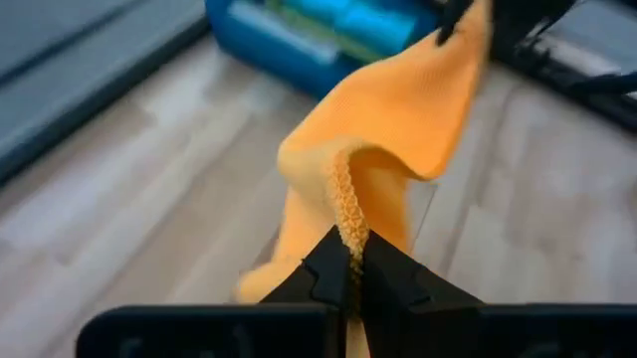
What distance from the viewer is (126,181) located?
309 millimetres

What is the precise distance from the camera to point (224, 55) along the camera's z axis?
0.40 m

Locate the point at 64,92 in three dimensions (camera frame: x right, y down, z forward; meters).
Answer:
(-0.264, -0.092, 0.327)

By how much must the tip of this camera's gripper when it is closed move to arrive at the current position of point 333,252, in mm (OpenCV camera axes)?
(-7, -1, -27)

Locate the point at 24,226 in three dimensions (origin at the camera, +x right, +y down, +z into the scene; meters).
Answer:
(-0.257, 0.038, 0.276)

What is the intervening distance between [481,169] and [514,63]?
21.4 centimetres

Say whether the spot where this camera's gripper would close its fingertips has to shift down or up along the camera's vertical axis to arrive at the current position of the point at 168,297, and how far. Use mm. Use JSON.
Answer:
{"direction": "down", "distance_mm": 78}

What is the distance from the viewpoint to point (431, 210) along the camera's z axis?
0.35m

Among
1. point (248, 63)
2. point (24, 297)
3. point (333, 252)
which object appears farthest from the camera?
point (248, 63)

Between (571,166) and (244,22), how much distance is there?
45.0 cm

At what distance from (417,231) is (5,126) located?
1.360 feet

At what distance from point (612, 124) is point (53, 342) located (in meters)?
0.71

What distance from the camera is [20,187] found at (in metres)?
0.29

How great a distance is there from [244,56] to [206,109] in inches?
3.52

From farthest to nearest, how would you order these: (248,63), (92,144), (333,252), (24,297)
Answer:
1. (248,63)
2. (92,144)
3. (24,297)
4. (333,252)

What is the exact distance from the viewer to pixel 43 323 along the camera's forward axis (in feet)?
0.81

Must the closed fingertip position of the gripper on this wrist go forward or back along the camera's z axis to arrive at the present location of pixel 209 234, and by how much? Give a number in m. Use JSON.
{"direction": "forward", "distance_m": 0.190}

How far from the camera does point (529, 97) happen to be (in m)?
0.47

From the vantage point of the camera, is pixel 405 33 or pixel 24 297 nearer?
pixel 24 297

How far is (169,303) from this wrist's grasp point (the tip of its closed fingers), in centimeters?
22.5

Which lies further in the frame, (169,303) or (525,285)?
(525,285)

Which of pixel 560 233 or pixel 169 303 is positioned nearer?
pixel 169 303

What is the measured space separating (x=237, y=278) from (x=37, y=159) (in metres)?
0.22

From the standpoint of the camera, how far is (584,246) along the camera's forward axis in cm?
36.5

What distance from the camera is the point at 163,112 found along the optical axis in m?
0.35

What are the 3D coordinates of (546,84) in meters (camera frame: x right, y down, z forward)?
(0.343, -0.149, 0.484)

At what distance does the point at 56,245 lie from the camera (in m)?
0.27
